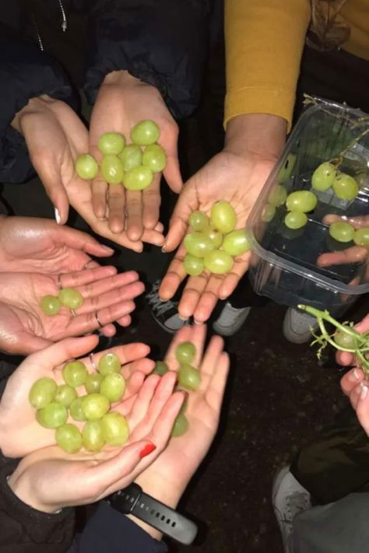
> From this photo, how wide is the black wristband, in centimetres?
Approximately 2.4 centimeters
